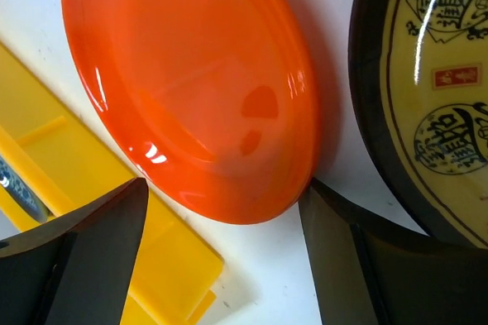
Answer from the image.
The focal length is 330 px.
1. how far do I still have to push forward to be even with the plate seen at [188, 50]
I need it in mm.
About 41 mm.
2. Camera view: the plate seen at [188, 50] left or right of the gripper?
Left.
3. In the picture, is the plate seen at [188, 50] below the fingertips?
No.
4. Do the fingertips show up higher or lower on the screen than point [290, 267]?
Higher.
